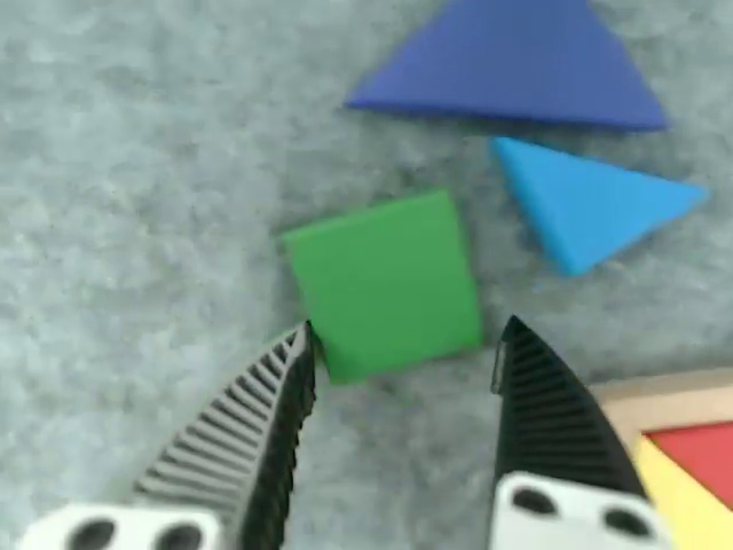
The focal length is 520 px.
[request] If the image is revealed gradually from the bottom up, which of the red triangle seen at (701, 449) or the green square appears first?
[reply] The red triangle.
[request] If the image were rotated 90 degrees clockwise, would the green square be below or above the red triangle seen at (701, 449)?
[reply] Above.
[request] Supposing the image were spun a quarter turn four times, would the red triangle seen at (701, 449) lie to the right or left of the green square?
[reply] Right.
